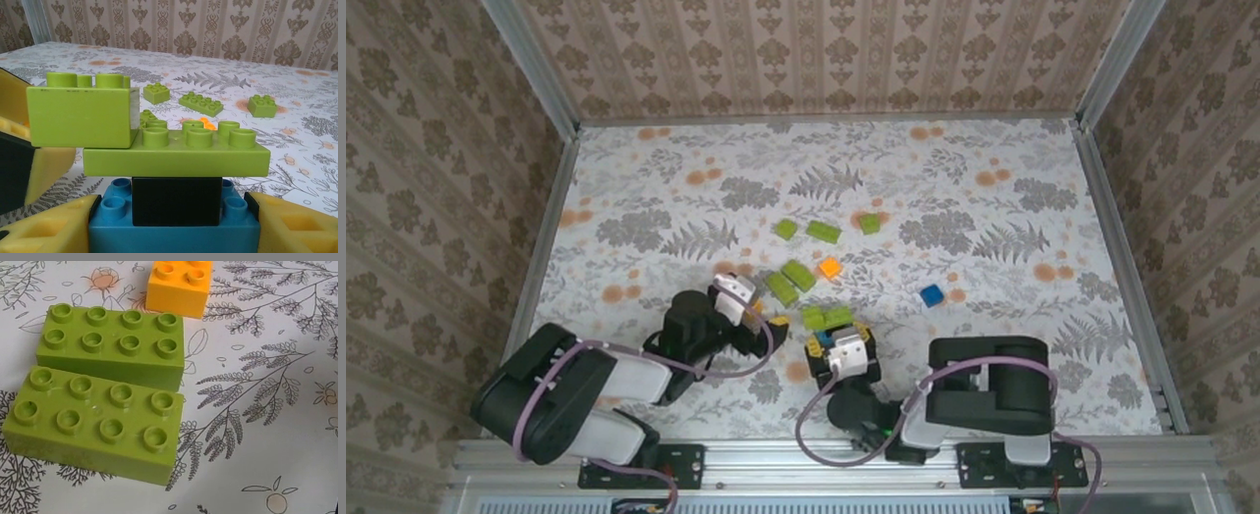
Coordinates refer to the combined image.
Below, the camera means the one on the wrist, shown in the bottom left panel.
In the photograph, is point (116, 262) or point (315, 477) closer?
point (315, 477)

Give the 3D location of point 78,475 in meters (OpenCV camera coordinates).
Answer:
(-0.035, 0.034, 0.148)

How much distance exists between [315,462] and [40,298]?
15.9 centimetres

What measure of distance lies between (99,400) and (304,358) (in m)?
0.11

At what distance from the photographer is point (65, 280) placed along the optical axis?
8.48 inches

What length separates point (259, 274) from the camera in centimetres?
24.2

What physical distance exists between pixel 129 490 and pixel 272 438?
0.216ft

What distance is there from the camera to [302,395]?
0.614 feet

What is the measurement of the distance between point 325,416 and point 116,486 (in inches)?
3.97

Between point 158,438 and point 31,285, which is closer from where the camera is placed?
point 158,438

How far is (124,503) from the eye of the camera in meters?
0.14

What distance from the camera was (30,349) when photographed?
0.18 metres

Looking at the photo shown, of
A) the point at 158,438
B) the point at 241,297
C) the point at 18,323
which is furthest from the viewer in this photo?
the point at 241,297

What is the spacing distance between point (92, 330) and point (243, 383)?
7.5cm

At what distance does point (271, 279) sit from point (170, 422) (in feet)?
0.46

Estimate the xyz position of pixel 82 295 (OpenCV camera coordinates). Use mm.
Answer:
(-49, -51, 210)

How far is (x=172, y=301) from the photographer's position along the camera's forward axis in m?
0.20

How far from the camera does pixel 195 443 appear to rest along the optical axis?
6.43 inches

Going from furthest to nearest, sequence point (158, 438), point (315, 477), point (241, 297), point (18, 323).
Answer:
1. point (241, 297)
2. point (18, 323)
3. point (315, 477)
4. point (158, 438)

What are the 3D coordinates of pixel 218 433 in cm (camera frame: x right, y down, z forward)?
(2.1, 2.0, 16.8)

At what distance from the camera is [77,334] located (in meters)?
0.17

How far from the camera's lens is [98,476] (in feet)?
0.49

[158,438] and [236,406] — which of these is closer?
[158,438]
